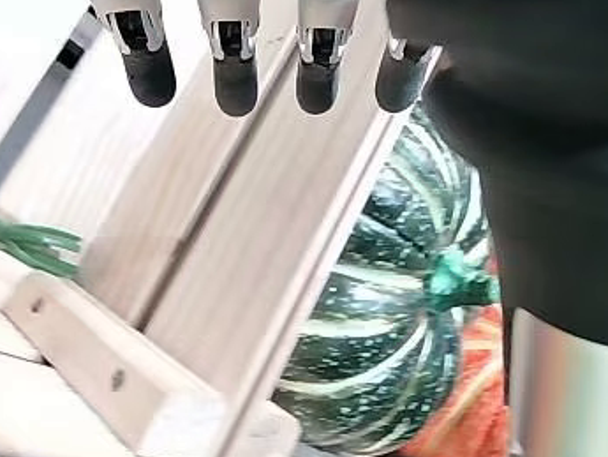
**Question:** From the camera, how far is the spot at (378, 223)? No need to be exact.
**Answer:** 25 cm.

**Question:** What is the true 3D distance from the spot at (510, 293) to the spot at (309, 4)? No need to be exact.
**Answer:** 9 cm.

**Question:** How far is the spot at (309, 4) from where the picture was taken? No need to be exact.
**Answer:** 13 cm.

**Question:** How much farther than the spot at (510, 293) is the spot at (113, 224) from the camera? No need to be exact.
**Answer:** 22 cm.

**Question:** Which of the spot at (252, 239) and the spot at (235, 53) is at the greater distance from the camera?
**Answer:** The spot at (252, 239).

